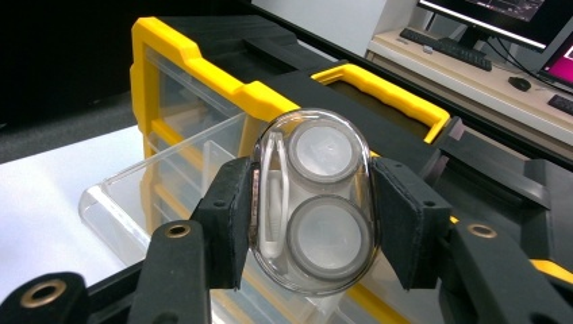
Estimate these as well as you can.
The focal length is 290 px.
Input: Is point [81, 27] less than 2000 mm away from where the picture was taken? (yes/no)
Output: yes
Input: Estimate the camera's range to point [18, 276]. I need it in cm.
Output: about 35.7 cm
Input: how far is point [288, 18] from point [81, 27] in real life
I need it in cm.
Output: about 90.6 cm
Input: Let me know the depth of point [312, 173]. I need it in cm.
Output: about 8.2 cm
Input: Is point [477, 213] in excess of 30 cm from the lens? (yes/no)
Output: no
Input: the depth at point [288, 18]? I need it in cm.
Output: about 142.3 cm
